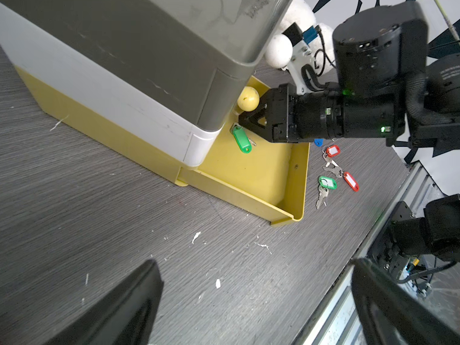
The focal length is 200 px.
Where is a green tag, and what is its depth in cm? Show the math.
Location: (246, 142)
Edges: (233, 124), (248, 152)
Size in pixels = √((248 − 233)² + (152 − 124)²) = 32 px
Real size ≈ 5.3 cm
Distance = focal length × real size / size in pixels = 200 × 5.3 / 32 = 33.1 cm
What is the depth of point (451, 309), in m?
0.429
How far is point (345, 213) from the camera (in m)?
0.411
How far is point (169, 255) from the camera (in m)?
0.246
